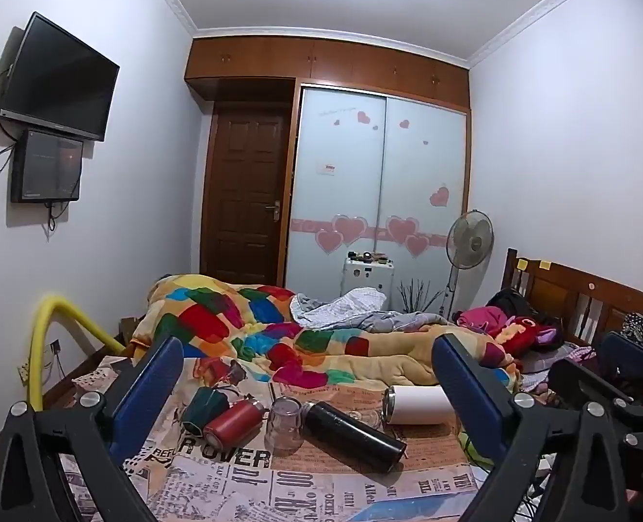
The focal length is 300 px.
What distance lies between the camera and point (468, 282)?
2.329 meters

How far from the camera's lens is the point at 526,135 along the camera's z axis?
1.510 m

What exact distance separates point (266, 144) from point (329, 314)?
220.2cm

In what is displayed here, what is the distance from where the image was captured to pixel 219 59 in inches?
82.12

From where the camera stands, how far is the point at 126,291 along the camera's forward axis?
1.735 metres

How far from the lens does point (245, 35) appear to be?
79.71 inches

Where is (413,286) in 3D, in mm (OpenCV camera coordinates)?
(797, 220, 2499)

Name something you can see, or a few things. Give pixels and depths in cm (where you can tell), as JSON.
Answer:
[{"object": "colourful quilt", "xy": [297, 332], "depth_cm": 112.1}, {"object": "red cup", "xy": [234, 424], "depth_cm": 45.9}, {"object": "white cup", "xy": [418, 405], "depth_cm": 52.0}, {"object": "black flask", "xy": [353, 434], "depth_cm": 45.7}, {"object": "yellow tube", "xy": [45, 327]}, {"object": "dark green cup", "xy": [202, 409], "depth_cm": 47.0}]

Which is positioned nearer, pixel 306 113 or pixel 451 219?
pixel 306 113

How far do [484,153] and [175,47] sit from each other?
2.715 m

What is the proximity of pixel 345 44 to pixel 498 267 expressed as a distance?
2225mm

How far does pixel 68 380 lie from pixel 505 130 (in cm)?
322.0

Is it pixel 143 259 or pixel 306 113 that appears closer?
pixel 143 259

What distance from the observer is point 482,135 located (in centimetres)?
211.4

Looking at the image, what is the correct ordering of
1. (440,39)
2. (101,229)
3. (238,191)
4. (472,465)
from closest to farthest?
(472,465)
(101,229)
(440,39)
(238,191)

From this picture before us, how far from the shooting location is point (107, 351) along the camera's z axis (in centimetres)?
141.0

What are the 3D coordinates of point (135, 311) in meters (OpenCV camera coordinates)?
(-1.365, 0.384, 1.871)

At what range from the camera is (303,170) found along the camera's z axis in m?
2.356
